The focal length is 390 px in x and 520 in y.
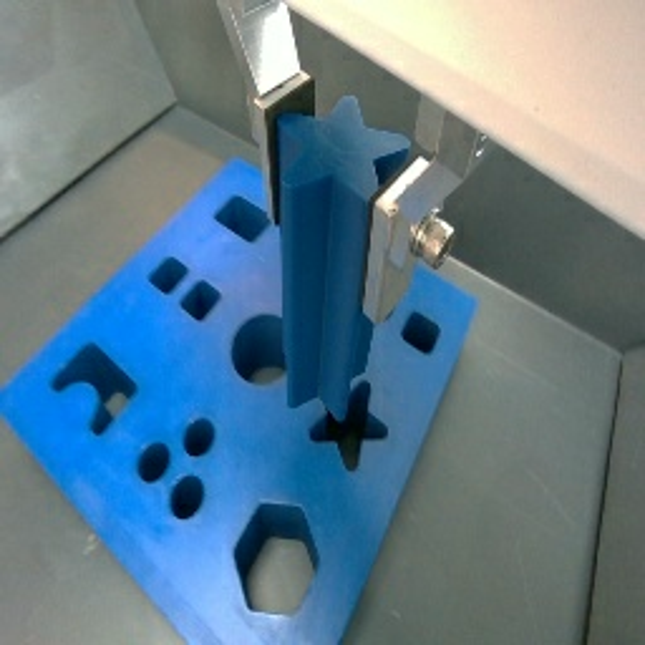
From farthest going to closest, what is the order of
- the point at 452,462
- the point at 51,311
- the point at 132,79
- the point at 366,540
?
the point at 132,79, the point at 51,311, the point at 452,462, the point at 366,540

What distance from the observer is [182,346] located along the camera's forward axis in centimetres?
25.8

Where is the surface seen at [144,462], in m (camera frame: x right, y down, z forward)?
(-0.099, 0.061, 0.227)

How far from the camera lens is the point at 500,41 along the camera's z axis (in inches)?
2.69

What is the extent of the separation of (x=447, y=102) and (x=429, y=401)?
0.183m

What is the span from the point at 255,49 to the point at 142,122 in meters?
0.398

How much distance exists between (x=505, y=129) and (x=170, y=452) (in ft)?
0.687

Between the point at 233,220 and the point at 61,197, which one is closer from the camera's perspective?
the point at 233,220

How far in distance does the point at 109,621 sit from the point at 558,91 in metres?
0.280

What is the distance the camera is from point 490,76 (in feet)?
0.228

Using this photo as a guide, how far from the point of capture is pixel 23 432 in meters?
0.229

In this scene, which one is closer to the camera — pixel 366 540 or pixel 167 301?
pixel 366 540

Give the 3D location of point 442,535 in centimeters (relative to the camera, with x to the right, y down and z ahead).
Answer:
(8.2, 10.3, 25.2)

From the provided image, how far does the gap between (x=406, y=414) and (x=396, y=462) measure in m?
0.024

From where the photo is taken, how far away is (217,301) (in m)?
0.286

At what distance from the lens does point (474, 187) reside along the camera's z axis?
33.3 centimetres

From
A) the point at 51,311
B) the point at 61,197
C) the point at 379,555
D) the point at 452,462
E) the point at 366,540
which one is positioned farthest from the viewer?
the point at 61,197

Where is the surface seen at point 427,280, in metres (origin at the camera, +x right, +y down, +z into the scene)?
(0.082, -0.023, 0.287)

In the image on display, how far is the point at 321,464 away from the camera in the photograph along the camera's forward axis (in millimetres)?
221

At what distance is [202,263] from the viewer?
0.961 feet

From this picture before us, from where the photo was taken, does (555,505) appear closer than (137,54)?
Yes

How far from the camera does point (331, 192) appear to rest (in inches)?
4.76

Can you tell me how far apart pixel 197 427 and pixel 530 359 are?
0.258 metres
